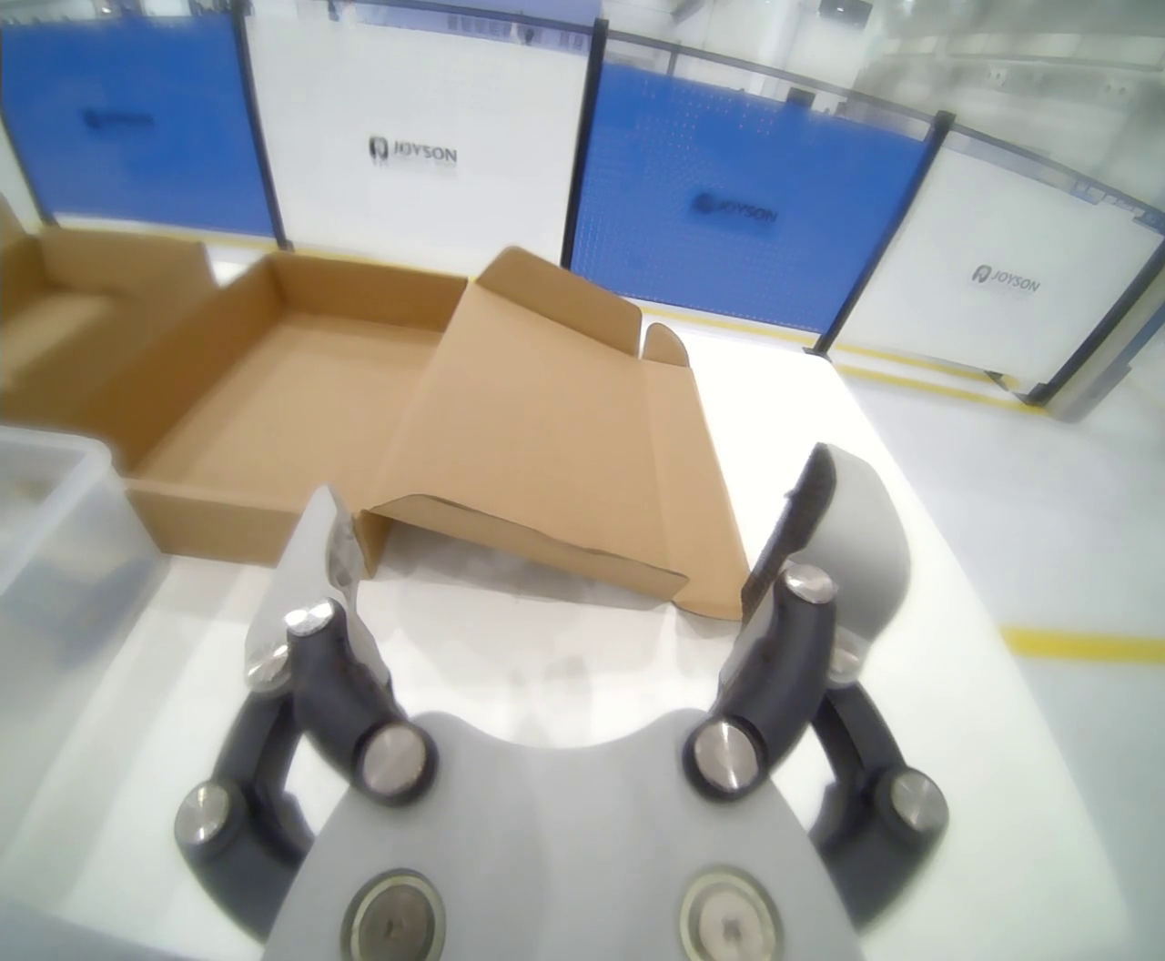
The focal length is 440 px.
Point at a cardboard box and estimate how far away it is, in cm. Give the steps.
Location: (503, 411)
Endpoints: (122, 374), (710, 443)
Size in the image = sqrt((710 - 122)^2 + (443 - 374)^2) = 592 px
Physical size ≈ 48.5 cm
Depth = focal length * physical size / size in the image = 440 * 48.5 / 592 = 36.0 cm
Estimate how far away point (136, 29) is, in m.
1.611
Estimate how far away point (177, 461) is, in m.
0.326
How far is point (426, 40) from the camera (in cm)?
166.5
